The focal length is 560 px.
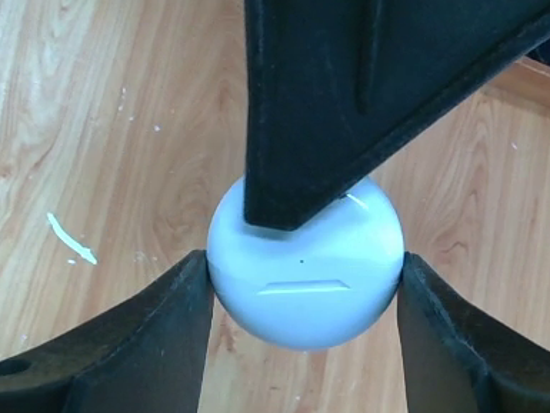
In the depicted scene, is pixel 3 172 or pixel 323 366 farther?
pixel 323 366

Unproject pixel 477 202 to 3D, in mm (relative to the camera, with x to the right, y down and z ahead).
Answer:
(153, -3, 406)

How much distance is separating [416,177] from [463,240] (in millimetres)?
63

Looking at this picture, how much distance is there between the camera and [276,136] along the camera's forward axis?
115 mm

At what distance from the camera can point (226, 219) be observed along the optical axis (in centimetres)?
13.4

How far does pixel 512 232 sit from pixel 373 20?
368 millimetres

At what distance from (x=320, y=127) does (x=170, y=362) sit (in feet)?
0.173

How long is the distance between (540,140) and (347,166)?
382 mm

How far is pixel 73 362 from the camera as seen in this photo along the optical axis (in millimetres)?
80

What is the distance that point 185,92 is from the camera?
317 mm

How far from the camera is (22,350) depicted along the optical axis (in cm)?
28.4

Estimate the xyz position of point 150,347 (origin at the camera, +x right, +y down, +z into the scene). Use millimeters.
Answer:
(-20, 23, 92)

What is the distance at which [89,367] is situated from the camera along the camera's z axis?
0.077 meters

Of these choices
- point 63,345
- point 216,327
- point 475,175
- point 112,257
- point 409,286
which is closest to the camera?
point 63,345

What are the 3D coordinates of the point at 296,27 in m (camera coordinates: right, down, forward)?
(0.004, -0.034, 0.105)

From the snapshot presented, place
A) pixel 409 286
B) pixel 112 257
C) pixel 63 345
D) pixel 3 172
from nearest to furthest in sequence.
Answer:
pixel 63 345 < pixel 409 286 < pixel 3 172 < pixel 112 257

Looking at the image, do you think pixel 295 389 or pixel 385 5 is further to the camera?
pixel 295 389

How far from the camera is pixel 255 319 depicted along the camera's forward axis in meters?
0.135

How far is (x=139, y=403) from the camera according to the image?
8.7cm

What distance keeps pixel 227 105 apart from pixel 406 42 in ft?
0.766

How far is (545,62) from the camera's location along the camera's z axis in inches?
14.74

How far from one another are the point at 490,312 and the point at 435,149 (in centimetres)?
13.3
